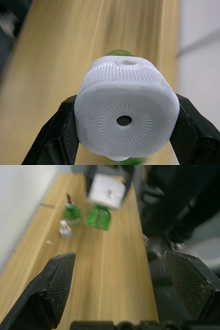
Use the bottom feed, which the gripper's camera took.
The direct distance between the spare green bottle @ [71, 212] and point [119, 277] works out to 18.6cm.
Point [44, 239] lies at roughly 31.0cm from the camera.
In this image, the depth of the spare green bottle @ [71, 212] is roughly 31.9cm.
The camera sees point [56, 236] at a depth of 32.0cm.
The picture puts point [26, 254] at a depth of 28.3cm.
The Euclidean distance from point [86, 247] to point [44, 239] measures 10.0cm.
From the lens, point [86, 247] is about 30.8cm away.
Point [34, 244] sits 30.0cm from the camera.
